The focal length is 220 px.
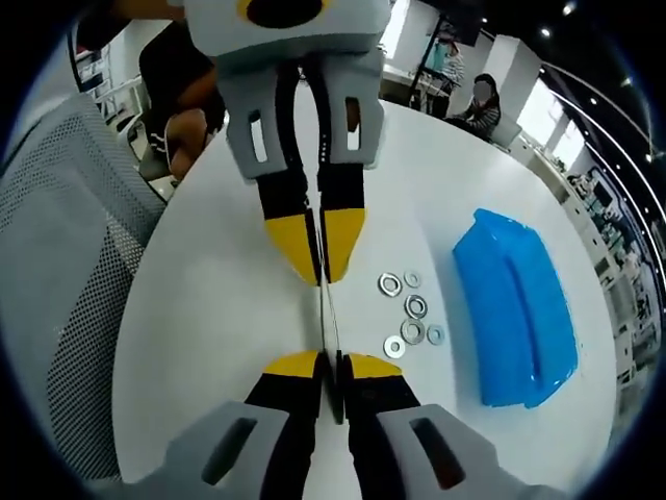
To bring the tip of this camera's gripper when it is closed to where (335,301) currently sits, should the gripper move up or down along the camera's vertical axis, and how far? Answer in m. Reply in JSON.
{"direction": "up", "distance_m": 0.030}

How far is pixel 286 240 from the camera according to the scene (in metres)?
0.109

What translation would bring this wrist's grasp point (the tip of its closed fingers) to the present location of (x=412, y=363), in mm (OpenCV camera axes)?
(49, 11, 3)

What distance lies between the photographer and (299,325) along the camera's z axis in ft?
0.427

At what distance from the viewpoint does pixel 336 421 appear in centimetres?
10.0

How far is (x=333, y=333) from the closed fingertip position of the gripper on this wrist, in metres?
0.014

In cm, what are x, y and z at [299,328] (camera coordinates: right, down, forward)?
(-2.2, 4.6, 12.9)

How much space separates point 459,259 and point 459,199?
0.122m

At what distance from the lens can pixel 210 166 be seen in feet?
0.657

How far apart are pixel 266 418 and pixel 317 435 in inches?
2.76

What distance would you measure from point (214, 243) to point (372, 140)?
131 millimetres

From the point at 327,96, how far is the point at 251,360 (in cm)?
14.5

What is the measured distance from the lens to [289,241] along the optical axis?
10.9cm

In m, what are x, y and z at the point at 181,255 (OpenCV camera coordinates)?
(-0.115, 0.001, 0.137)

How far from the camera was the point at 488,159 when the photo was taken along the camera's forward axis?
433 millimetres

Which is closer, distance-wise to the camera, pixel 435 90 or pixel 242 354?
pixel 242 354

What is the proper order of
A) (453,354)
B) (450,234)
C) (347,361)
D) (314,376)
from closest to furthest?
(314,376), (347,361), (453,354), (450,234)

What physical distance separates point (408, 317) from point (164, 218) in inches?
8.61

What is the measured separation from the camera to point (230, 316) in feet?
0.403

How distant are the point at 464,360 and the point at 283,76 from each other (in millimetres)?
216

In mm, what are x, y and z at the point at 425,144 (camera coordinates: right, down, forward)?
(170, -205, 349)

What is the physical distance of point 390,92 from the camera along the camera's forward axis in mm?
2025

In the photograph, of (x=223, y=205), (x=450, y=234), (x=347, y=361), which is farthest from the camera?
(x=450, y=234)

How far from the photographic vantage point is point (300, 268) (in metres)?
0.117

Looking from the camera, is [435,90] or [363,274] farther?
[435,90]

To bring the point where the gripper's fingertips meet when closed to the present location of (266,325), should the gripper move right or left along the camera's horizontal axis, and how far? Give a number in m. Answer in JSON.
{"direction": "left", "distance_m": 0.045}

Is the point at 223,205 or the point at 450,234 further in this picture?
the point at 450,234
